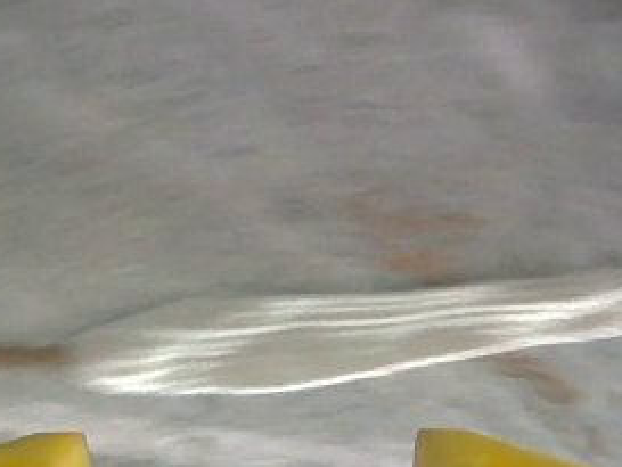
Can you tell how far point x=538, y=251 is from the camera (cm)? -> About 18.1 centimeters from the camera.
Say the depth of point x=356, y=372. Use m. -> Depth: 0.172 meters.
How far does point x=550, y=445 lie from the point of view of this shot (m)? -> 0.197 meters or so.
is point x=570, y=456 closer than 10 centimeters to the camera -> no
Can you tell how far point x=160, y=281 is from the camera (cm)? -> Roughly 15.1 centimeters from the viewpoint.
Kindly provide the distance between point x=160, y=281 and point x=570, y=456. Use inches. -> Somewhere around 4.0 inches.
